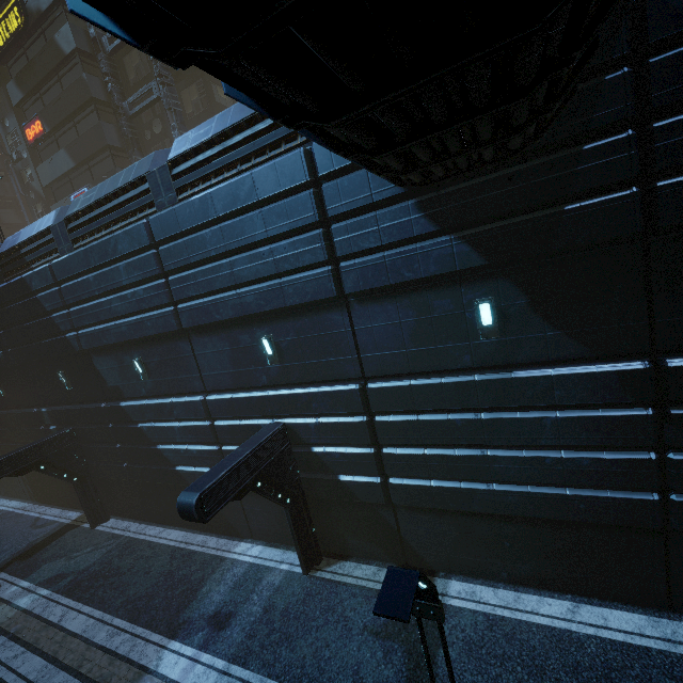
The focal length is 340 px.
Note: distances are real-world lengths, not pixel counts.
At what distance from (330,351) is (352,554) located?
6.81 m

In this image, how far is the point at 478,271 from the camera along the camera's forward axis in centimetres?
736

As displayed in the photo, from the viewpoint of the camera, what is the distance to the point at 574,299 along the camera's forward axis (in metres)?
6.77

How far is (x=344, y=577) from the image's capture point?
10.4 meters

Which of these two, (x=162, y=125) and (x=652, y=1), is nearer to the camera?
(x=652, y=1)

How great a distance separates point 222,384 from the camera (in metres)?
11.4

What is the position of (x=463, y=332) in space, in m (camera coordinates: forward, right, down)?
(7.81, 2.79, -0.21)

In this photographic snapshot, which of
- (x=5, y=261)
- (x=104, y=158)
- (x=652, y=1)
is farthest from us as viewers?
(x=104, y=158)

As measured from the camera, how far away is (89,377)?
14648 millimetres

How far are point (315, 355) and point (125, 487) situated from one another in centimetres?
1279

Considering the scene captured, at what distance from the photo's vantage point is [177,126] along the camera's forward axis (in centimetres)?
2178

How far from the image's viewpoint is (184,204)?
9.88 metres

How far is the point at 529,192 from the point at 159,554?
55.6 ft

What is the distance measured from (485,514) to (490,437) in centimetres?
237

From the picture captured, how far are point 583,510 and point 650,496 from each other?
4.13 ft

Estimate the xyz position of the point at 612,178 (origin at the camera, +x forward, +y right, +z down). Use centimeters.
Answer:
(592, 469, -282)

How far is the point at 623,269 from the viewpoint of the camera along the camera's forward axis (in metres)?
6.34

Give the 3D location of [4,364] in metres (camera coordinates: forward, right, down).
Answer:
(17.08, -16.84, 1.15)

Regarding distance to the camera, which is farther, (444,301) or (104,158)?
(104,158)

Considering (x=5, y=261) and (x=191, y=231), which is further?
(x=5, y=261)

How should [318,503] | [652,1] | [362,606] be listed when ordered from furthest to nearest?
[318,503]
[362,606]
[652,1]

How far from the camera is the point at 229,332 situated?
10711 millimetres

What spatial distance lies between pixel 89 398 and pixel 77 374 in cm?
118
